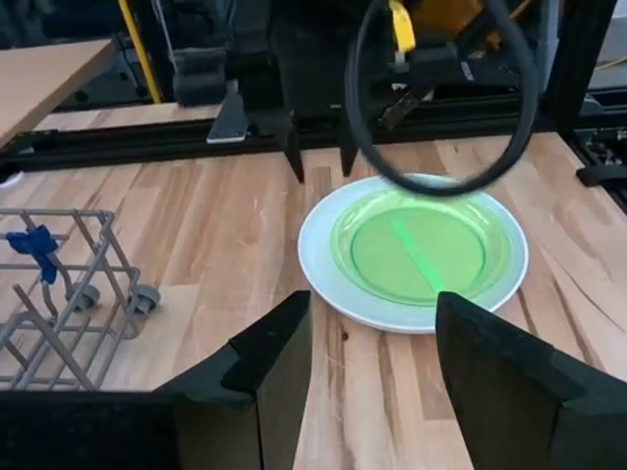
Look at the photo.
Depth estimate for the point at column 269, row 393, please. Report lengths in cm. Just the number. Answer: 6.6
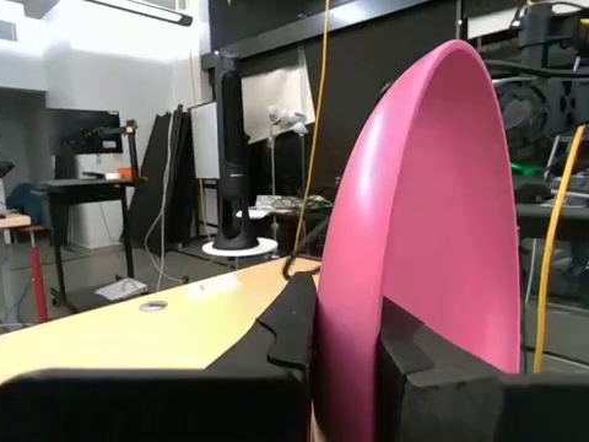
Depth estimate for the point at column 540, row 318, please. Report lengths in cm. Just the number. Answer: 80.4
